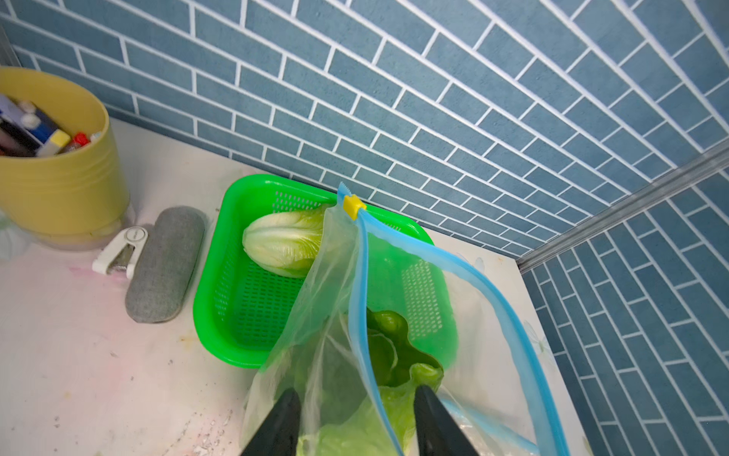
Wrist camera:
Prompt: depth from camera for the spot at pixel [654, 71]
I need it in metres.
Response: 0.431 metres

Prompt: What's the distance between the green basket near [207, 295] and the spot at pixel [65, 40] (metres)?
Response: 0.419 metres

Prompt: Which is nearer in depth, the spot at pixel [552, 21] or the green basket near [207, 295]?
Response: the green basket near [207, 295]

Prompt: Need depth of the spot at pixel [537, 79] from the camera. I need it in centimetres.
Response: 43.3 centimetres

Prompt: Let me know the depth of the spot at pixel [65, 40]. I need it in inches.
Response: 14.5 inches

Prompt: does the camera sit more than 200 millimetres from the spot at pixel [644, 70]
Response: yep

